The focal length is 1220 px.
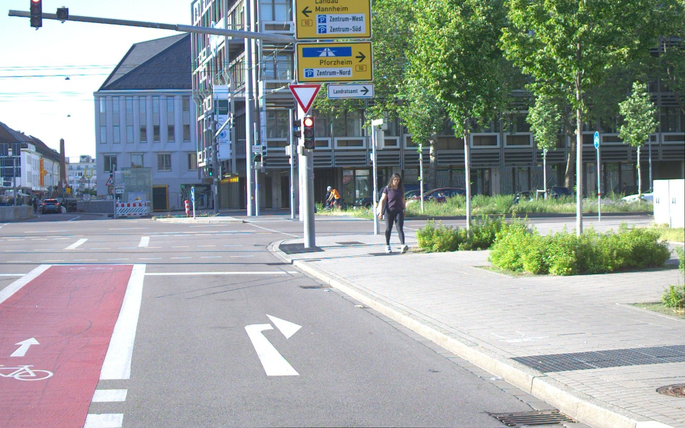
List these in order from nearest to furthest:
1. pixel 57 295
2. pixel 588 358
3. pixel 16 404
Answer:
pixel 16 404 < pixel 588 358 < pixel 57 295

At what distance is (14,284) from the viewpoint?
20036 millimetres

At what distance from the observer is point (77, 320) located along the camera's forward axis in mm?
14676

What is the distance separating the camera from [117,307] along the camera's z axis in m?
16.1

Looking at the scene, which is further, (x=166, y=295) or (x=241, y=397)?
(x=166, y=295)

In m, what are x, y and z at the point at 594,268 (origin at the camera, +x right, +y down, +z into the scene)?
(3.87, 0.88, 18.65)

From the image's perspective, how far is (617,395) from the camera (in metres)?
8.46

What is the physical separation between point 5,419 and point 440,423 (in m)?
2.94

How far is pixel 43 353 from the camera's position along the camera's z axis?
38.5ft

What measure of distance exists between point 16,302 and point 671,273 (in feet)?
31.5

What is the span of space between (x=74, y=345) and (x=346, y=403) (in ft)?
13.9

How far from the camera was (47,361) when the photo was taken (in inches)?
434

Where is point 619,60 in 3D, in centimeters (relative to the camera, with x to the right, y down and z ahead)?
(437, -231, 1908)

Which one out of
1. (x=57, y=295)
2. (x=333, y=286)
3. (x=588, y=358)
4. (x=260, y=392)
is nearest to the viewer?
(x=260, y=392)

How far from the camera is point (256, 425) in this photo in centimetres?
807

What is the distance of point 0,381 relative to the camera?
391 inches

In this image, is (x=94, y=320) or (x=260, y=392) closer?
(x=260, y=392)

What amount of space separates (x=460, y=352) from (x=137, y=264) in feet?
47.3

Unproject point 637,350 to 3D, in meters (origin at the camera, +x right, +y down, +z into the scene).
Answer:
(2.58, 1.22, 10.62)

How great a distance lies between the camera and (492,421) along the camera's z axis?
330 inches

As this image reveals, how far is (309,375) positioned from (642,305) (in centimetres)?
544

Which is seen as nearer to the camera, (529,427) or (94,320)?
(529,427)

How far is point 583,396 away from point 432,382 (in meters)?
1.73
